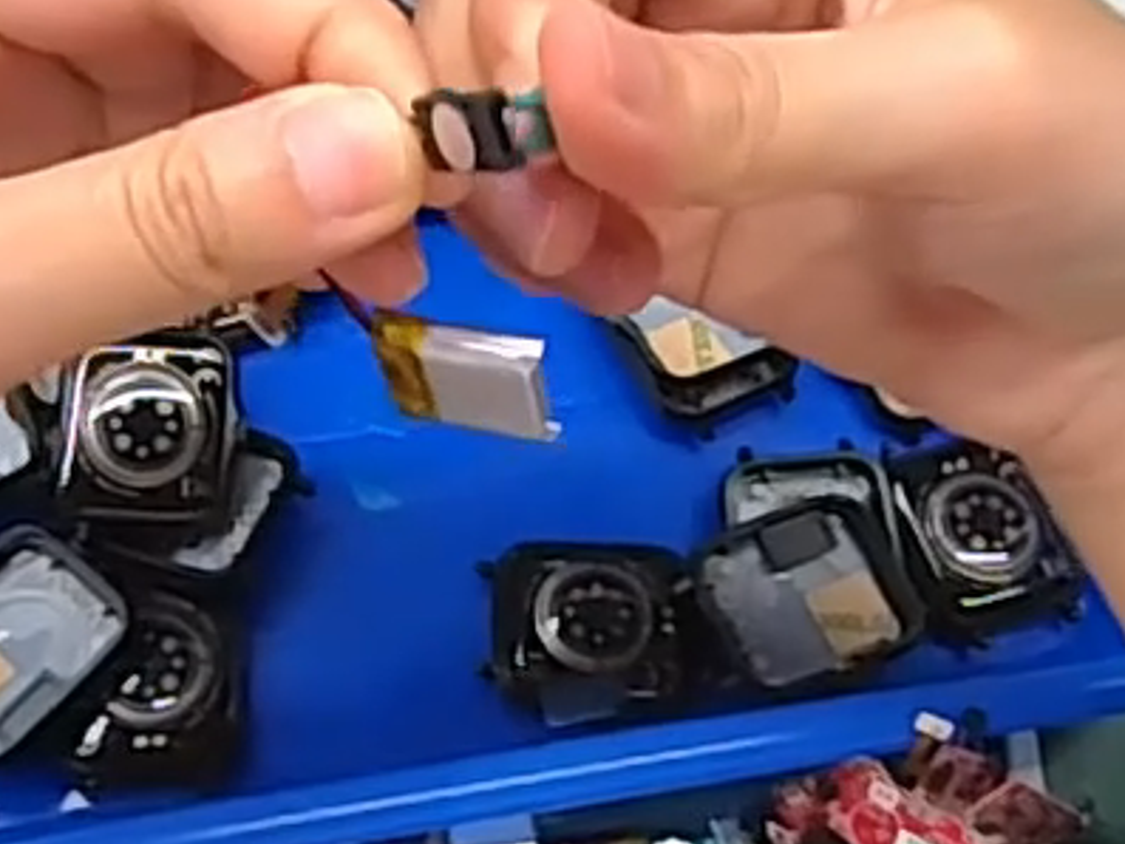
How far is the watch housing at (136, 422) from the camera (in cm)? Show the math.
Edges: (149, 343), (149, 525)
Actual size ≈ 3.7 cm
Apparent size = 525 − 343 = 182 px
Focal length ≈ 1620 px
Distance = focal length × actual size / apparent size = 1620 × 3.7 / 182 = 32.9 cm
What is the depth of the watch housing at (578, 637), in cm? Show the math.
Edges: (490, 638), (692, 638)
Actual size ≈ 4.2 cm
Apparent size = 692 − 490 = 202 px
Distance = focal length × actual size / apparent size = 1620 × 4.2 / 202 = 33.7 cm
